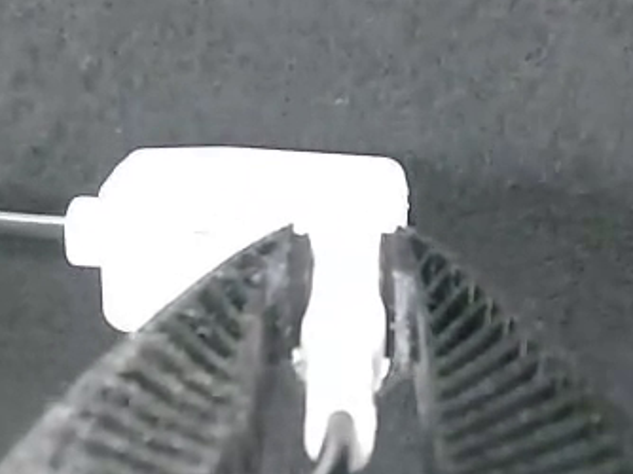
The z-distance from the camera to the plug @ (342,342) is 11.9cm.
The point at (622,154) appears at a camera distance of 14.3cm.
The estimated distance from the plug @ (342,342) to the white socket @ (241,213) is 3.0cm.
